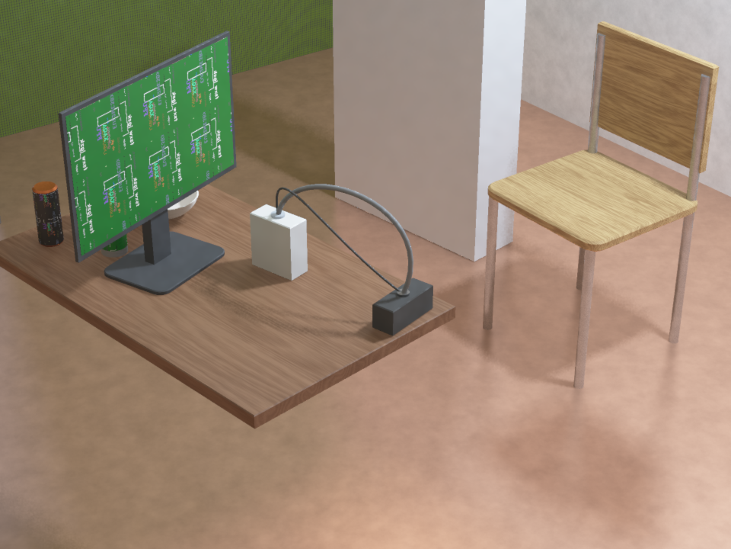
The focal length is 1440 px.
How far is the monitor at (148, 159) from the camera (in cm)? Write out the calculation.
Real span: about 44.9 cm
Opposite edges: (144, 71), (155, 294)
Apparent span = sqrt((155 - 144)^2 + (294 - 71)^2) = 223 px
Depth = focal length * real span / apparent span = 1440 * 44.9 / 223 = 289.9 cm
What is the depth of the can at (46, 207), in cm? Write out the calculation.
Real span: about 14.2 cm
Opposite edges: (43, 181), (52, 246)
Apparent span = sqrt((52 - 43)^2 + (246 - 181)^2) = 66 px
Depth = focal length * real span / apparent span = 1440 * 14.2 / 66 = 309.8 cm
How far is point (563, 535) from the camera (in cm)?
341.9
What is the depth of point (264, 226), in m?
2.93
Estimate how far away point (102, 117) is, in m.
2.71
